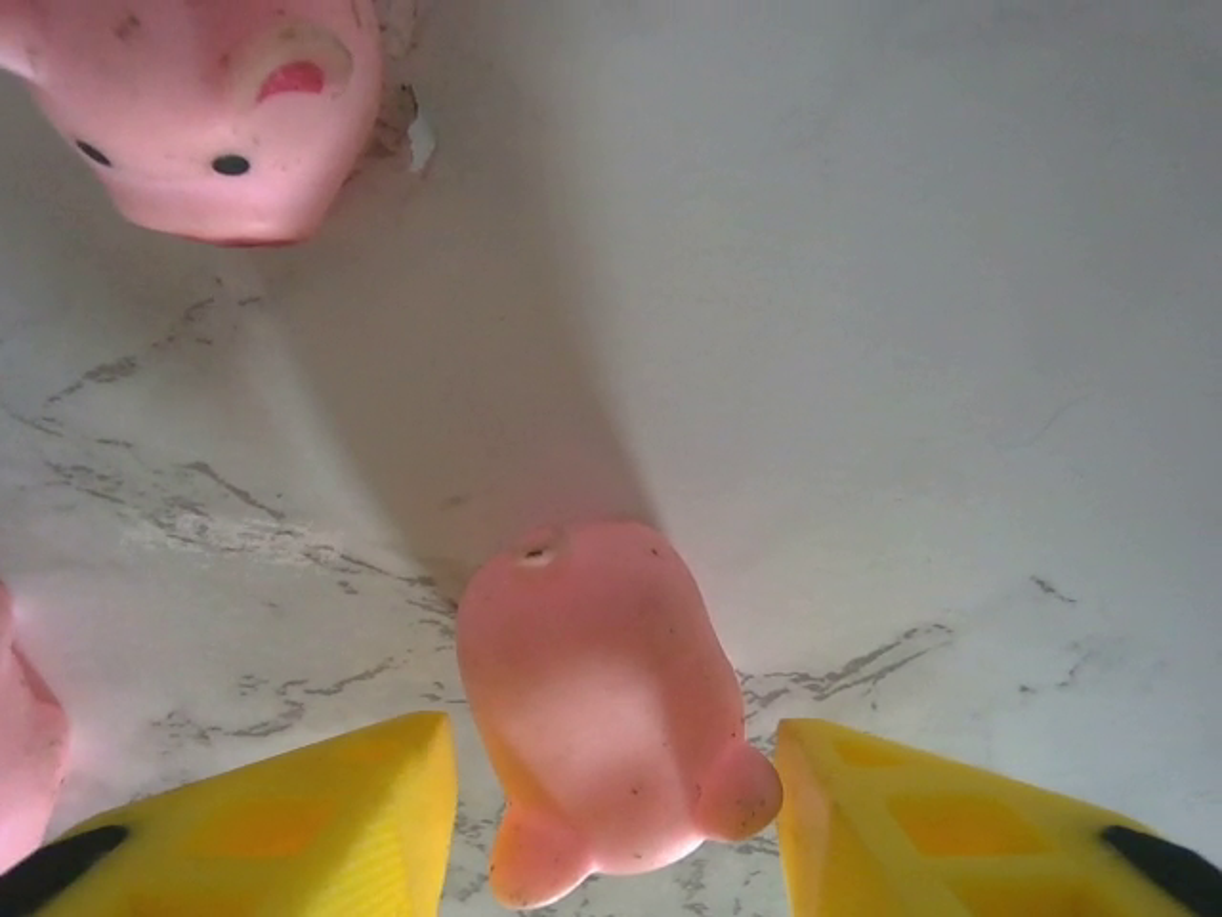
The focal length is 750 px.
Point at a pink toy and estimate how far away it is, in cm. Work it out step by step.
Position in the image: (602, 709)
Opposite edges: (536, 531), (646, 869)
Apparent span = sqrt((646 - 536)**2 + (869 - 531)**2) = 355 px
True span ~ 4.2 cm
Depth = focal length * true span / apparent span = 750 * 4.2 / 355 = 8.9 cm
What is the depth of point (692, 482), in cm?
9.7
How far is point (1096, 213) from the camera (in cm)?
9.0
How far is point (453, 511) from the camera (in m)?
0.097
